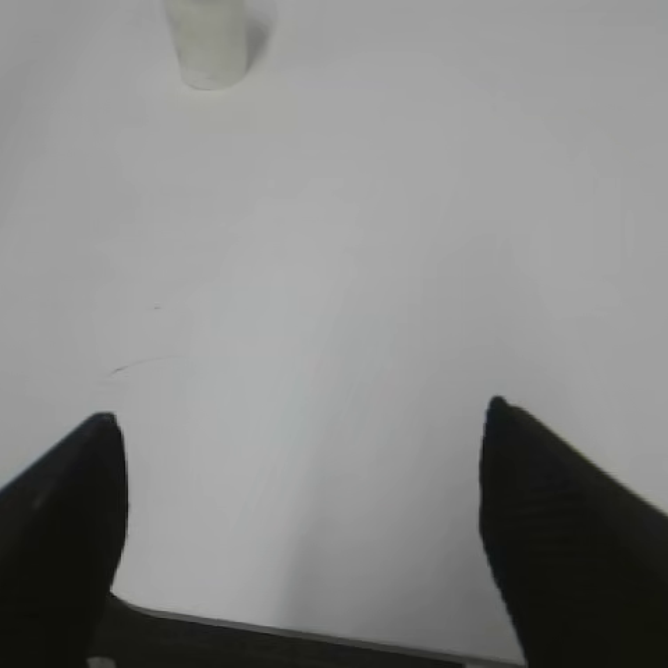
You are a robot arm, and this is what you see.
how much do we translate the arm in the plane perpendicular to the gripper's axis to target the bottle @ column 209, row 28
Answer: Left by 58 millimeters; up by 53 millimeters.
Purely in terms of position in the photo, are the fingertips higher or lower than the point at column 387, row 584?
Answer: Higher.
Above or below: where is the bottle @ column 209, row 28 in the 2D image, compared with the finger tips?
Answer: Above.
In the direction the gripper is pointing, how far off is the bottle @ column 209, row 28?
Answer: Approx. 426 millimeters.
